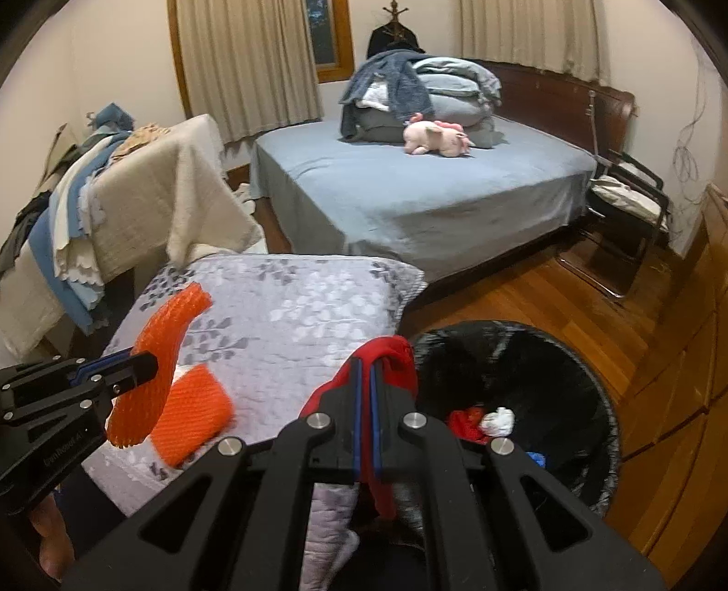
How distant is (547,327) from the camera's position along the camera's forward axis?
96.7 centimetres

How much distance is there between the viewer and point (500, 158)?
3.536 feet

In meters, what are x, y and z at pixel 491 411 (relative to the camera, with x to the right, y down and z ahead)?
(0.214, 0.194, 0.410)

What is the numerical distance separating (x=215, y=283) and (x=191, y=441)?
1.111 feet

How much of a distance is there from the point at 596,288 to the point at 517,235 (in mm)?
575

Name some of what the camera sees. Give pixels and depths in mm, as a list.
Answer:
- pink plush toy (435,136): 1053 mm
- wooden floor (524,290): 1115 mm
- black trash bin (547,364): 351 mm
- blue sheet (432,180): 885 mm
- red cloth (391,359): 128 mm
- rack (147,198): 517 mm

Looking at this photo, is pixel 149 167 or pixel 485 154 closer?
pixel 149 167

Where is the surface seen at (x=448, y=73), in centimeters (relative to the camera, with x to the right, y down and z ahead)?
(41.7, -110.3, 102.9)

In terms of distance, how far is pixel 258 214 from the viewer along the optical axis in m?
1.88

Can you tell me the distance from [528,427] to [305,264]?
1.632ft

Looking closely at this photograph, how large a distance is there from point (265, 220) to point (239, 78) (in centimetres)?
138.0

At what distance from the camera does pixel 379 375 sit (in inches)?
4.17

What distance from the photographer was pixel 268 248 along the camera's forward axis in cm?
155.7

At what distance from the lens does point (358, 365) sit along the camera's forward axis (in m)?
0.11

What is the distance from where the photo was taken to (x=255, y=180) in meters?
2.01

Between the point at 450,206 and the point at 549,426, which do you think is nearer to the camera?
the point at 549,426

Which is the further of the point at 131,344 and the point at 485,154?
the point at 485,154

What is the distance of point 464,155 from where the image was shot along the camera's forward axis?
109.8 cm
